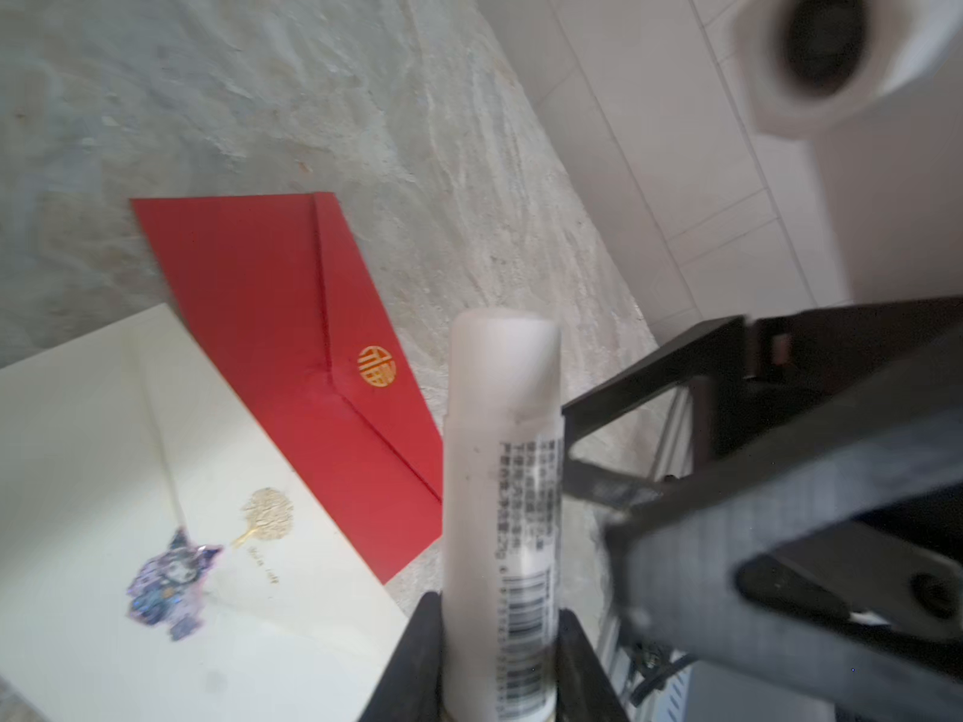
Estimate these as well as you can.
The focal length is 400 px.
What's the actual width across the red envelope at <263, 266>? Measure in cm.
9.8
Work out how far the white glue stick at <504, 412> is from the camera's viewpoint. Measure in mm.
75
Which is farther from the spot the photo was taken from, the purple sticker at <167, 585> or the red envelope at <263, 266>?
red envelope
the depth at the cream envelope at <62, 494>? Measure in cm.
15.5
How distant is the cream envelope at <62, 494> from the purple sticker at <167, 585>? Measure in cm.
5.1
